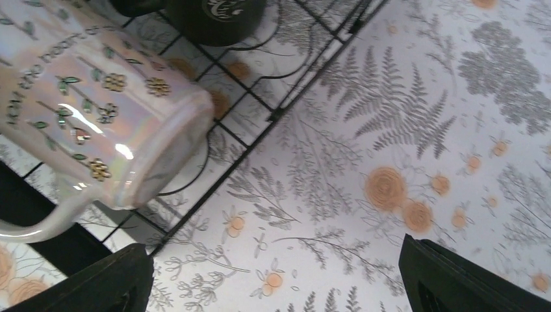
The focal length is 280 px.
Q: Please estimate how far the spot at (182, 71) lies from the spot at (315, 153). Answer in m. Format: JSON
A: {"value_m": 0.138}
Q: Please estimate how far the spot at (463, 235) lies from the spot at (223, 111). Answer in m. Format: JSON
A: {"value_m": 0.254}
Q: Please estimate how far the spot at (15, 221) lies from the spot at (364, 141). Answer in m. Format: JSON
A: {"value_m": 0.259}
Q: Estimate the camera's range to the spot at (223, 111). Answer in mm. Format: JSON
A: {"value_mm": 245}
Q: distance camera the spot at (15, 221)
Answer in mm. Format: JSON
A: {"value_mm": 158}
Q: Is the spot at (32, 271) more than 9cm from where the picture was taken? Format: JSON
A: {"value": true}
